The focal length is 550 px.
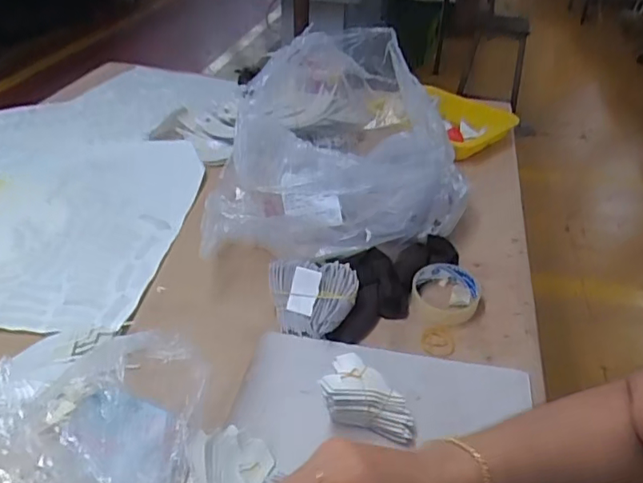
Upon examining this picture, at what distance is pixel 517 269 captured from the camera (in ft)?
2.431

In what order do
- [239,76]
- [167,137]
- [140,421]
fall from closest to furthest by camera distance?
[140,421]
[167,137]
[239,76]

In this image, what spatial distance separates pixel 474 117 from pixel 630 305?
1091 millimetres

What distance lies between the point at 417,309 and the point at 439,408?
0.134 metres

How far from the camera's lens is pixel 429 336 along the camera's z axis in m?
0.642

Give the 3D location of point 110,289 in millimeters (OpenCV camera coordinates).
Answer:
(-266, 60, 688)

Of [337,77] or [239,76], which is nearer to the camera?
[337,77]

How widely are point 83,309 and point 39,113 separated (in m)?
0.576

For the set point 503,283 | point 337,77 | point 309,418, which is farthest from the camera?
point 337,77

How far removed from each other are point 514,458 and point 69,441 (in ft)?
1.033

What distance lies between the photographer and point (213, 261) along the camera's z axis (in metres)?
0.741

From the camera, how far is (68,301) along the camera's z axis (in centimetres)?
66.9

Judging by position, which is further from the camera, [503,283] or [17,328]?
[503,283]

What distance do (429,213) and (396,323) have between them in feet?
0.577

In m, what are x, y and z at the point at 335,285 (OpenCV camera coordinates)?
(0.016, 0.052, 0.638)

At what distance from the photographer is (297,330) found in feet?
2.086

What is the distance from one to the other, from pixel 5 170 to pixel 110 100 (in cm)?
28.1

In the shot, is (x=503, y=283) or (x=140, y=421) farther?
(x=503, y=283)

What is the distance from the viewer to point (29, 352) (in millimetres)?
597

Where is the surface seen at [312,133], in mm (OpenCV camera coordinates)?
(-16, -192, 974)

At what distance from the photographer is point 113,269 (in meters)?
0.731

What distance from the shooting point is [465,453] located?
1.207 ft

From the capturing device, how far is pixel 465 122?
43.69 inches
